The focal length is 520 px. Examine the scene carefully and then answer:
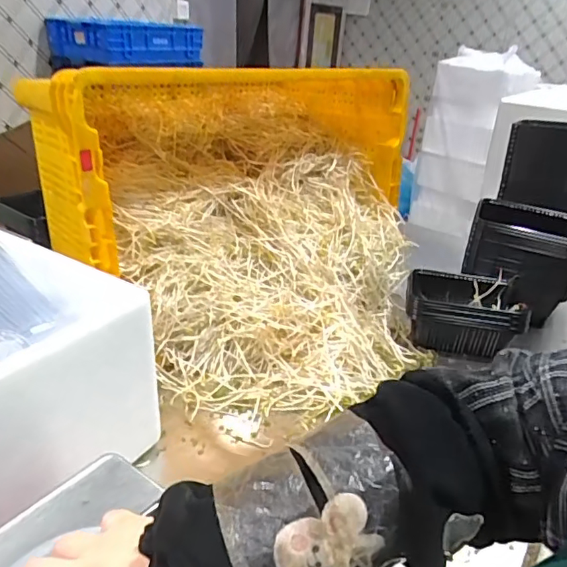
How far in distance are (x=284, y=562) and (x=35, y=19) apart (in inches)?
110.74

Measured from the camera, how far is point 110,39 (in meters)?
2.252

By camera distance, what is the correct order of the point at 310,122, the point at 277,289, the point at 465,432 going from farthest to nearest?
the point at 310,122 → the point at 277,289 → the point at 465,432

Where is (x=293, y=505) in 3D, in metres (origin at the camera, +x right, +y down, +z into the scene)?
(0.005, 0.115, 0.270)

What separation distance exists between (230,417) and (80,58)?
7.416 ft

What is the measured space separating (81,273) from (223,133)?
15.85 inches

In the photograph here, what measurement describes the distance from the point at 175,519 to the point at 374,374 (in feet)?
1.683

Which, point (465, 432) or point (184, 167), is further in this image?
point (184, 167)

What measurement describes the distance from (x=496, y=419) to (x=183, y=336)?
0.524 meters

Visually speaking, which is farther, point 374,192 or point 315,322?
point 374,192

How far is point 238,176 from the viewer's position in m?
0.854

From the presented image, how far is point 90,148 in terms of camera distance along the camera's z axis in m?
0.599

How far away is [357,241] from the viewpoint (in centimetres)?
87.2

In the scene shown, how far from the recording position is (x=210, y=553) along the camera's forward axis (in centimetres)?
25.6

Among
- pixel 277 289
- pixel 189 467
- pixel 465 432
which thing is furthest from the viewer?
pixel 277 289

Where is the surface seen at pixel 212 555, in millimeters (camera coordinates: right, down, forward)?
(-35, 132, 255)

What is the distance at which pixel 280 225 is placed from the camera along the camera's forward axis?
2.727 feet

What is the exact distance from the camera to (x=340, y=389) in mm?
704

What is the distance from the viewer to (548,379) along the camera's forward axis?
0.280 m

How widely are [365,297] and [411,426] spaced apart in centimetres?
57.2

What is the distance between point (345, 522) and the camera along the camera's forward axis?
0.886ft

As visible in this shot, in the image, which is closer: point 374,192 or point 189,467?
point 189,467

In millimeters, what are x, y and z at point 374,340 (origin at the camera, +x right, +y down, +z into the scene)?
(141, 88, 811)
